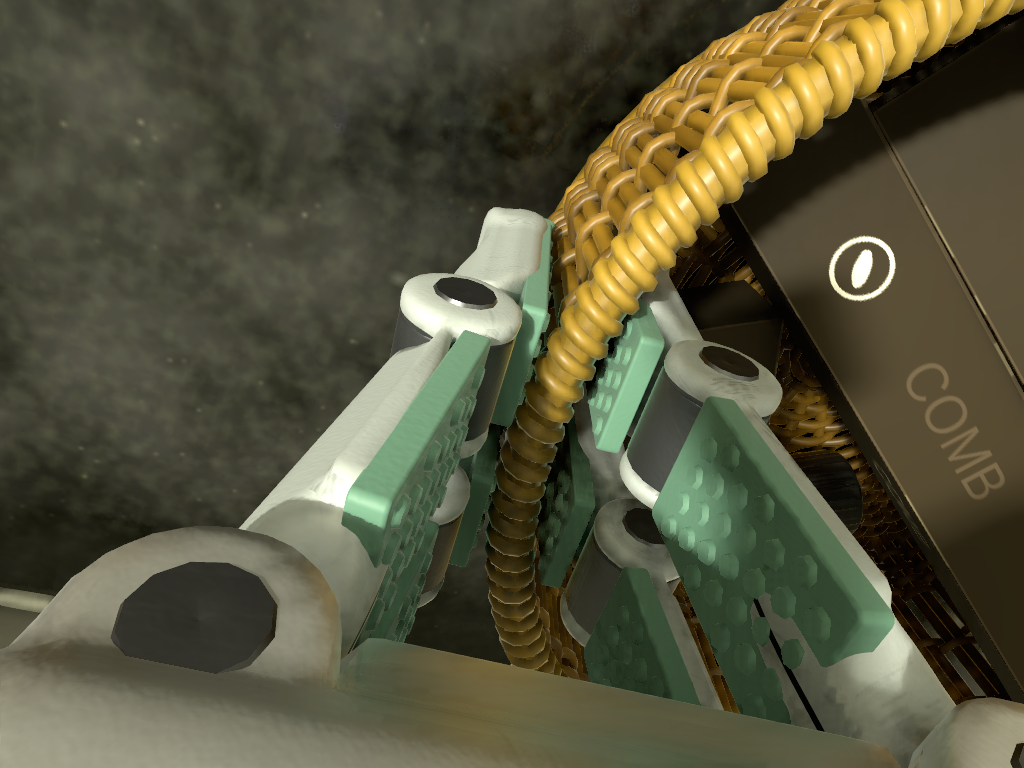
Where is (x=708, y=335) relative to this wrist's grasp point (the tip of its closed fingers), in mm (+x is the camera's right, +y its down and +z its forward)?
(37, -9, 19)

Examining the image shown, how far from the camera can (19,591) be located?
213mm

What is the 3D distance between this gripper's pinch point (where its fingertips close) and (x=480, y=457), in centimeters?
2.6

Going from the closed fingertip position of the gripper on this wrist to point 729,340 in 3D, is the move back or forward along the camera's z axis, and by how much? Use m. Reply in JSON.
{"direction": "forward", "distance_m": 0.020}

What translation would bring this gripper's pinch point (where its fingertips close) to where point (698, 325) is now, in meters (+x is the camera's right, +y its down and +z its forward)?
(0.035, -0.012, 0.019)

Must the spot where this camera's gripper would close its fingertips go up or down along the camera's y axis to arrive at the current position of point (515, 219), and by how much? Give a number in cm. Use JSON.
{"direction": "up", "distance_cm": 2.8}

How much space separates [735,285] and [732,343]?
0.067 ft

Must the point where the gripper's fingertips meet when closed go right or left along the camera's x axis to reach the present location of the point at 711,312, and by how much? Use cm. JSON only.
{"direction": "right", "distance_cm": 3.9}

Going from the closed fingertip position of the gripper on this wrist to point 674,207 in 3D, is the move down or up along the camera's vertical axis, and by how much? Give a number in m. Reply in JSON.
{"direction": "up", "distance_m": 0.021}

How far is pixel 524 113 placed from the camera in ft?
0.514

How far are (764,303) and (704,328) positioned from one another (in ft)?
0.060

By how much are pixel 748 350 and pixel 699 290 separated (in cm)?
2.0

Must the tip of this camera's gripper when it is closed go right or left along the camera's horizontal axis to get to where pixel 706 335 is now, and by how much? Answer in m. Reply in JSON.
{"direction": "right", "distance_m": 0.037}

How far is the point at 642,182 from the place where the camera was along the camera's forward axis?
0.112 meters

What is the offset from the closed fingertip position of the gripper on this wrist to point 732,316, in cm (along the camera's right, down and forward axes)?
(4.3, -1.4, 2.1)

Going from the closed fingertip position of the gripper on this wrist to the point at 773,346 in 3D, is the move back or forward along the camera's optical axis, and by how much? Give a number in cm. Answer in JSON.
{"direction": "forward", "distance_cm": 2.3}

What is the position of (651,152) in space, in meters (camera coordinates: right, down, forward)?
(0.023, -0.038, 0.110)

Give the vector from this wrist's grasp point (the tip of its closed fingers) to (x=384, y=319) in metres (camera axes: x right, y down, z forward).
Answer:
(-0.040, -0.016, 0.051)

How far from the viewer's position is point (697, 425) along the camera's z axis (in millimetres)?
84

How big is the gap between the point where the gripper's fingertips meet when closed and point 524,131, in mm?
65
